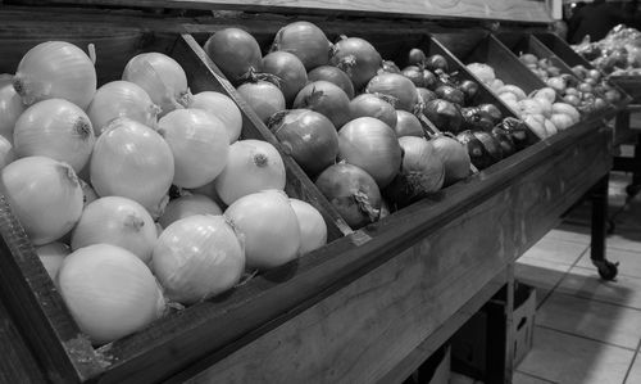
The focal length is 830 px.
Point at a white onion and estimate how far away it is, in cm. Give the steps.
Pixel: (109, 292)
Endpoints: (63, 262), (153, 320)
Apparent size = sqrt((153 - 63)^2 + (320 - 262)^2) = 107 px
Physical size: about 9.5 cm
Depth = focal length * physical size / apparent size = 830 * 9.5 / 107 = 73.7 cm
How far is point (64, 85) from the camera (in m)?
0.835
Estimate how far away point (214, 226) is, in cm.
79.5
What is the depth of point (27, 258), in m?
0.724
